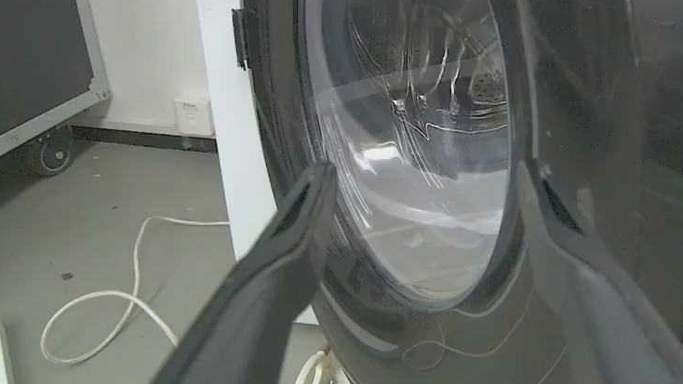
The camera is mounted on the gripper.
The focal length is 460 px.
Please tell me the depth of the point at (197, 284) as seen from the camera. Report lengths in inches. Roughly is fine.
35
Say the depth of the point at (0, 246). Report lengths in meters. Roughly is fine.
1.03
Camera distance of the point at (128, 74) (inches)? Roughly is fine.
50
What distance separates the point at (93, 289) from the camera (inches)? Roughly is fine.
35
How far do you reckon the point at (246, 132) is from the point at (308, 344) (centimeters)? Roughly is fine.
34
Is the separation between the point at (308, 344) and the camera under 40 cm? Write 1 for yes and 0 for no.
0
